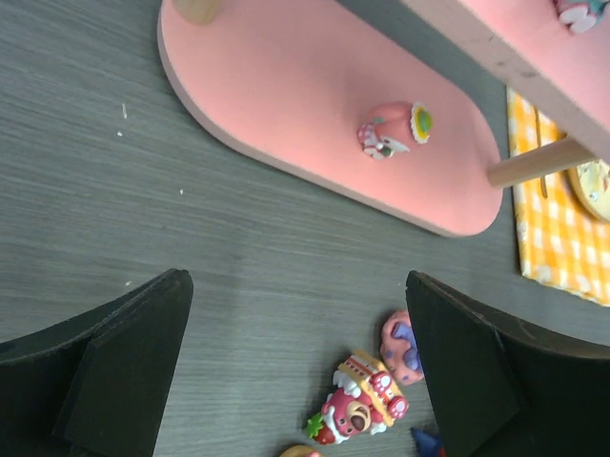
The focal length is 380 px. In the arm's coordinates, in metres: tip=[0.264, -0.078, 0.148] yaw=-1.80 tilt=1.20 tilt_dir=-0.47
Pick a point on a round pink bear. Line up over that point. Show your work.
Round pink bear: pixel (398, 347)
Where the gripper would land: (199, 298)
Error right in the image: about 0.167 m
Error up in the image: about -0.037 m
Image right, in the arm's axes = (cos(yaw), sin(yaw)) = (cos(-1.80), sin(-1.80)) = (-0.227, -0.974)
Image up, in the arm's axes = (-sin(yaw), cos(yaw)) = (0.974, -0.227)
Move = error right * image right + error up * image up = 0.167 * (-0.227, -0.974) + (-0.037) * (0.974, -0.227) = (-0.074, -0.154) m
Goal = tip + move = (0.264, -0.078) + (-0.074, -0.154) = (0.190, -0.232) m
Length of the move = sqrt((-0.074)^2 + (-0.154)^2) = 0.171 m
Lined up before moving (within 0.02 m)? 0.171 >= 0.02, so no
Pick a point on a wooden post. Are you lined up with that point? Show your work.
Wooden post: pixel (562, 154)
Where the gripper would land: (199, 298)
Error right in the image: about 0.313 m
Error up in the image: about 0.142 m
Image right, in the arm's axes = (cos(yaw), sin(yaw)) = (cos(-1.80), sin(-1.80)) = (-0.227, -0.974)
Image up, in the arm's axes = (-sin(yaw), cos(yaw)) = (0.974, -0.227)
Move = error right * image right + error up * image up = 0.313 * (-0.227, -0.974) + 0.142 * (0.974, -0.227) = (0.067, -0.337) m
Goal = tip + move = (0.264, -0.078) + (0.067, -0.337) = (0.331, -0.415) m
Length of the move = sqrt(0.067^2 + (-0.337)^2) = 0.344 m
Lined up (within 0.02 m)? 0.344 >= 0.02, so no
